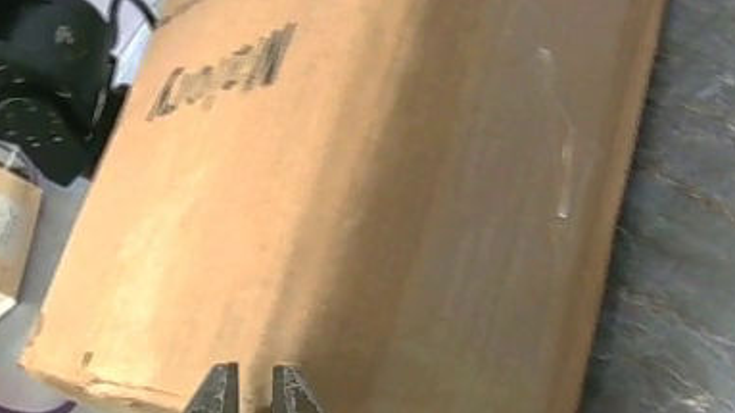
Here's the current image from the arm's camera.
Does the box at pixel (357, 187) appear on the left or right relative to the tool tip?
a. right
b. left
a
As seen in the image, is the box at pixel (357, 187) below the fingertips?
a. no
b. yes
a
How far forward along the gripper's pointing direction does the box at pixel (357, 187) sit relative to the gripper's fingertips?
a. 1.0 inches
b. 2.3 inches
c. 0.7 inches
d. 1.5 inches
d
